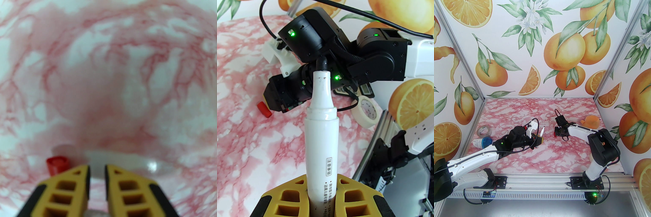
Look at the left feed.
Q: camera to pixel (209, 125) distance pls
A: 9.4 cm, roughly.
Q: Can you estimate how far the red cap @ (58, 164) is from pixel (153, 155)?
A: Best guess: 7.0 cm.
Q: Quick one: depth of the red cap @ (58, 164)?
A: I'd estimate 9.0 cm.
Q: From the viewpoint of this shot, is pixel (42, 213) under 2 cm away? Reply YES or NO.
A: NO.
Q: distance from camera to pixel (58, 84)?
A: 9.4 cm.
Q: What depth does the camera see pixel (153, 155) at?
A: It's roughly 9.9 cm from the lens.
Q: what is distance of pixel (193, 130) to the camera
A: I'd estimate 9.5 cm.
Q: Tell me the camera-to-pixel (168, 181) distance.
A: 10.2 cm, roughly.
